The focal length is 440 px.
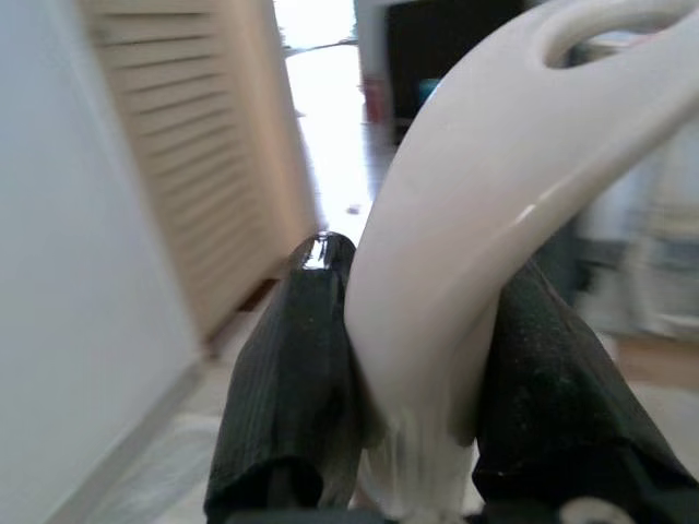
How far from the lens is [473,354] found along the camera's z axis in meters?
0.06

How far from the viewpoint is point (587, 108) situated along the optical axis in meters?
0.07

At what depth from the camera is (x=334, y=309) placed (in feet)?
0.21

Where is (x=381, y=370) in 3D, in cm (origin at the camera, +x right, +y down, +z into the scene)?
(0.5, 1.6, 6.1)

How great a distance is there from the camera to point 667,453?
6.8cm

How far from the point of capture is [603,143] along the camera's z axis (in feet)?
0.22

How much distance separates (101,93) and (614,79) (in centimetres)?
105.4

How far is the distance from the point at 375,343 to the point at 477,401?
0.02m

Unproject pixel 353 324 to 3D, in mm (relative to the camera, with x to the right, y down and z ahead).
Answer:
(1, 10, 63)

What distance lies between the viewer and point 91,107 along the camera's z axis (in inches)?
35.20

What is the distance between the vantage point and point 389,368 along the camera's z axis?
0.06m

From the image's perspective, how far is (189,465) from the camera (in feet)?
3.22

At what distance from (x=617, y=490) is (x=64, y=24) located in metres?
1.10

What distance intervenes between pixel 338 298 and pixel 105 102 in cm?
104.5

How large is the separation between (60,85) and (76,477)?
76.9cm

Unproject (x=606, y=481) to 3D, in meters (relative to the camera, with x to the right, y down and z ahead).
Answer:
(0.040, 0.035, 0.067)

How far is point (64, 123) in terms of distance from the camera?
85.3 cm

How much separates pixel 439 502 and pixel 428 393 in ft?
0.08
